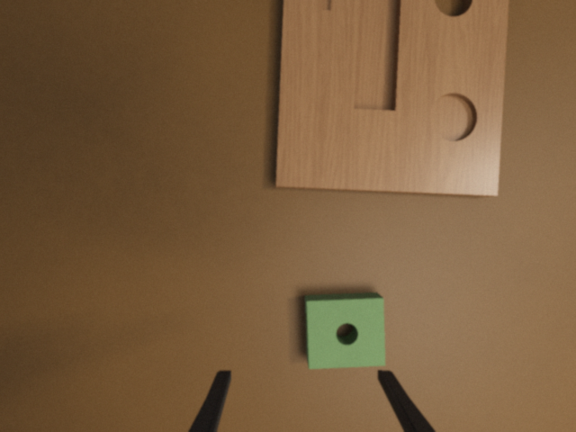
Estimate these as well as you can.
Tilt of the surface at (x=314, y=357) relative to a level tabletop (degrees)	0°
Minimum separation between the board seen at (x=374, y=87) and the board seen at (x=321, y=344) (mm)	89 mm
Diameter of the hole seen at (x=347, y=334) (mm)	18 mm
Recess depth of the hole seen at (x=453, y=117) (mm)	6 mm
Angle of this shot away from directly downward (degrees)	2°
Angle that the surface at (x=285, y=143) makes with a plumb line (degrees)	90°
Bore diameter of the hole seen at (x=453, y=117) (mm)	40 mm
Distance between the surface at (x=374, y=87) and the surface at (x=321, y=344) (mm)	223 mm
